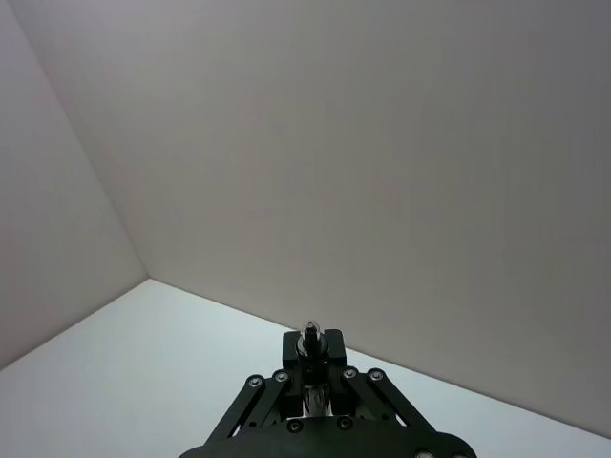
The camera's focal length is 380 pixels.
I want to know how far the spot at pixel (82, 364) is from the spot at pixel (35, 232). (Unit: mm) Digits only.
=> 284
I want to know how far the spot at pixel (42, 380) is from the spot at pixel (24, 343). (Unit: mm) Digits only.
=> 121
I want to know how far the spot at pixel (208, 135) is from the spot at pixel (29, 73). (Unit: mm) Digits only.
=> 499
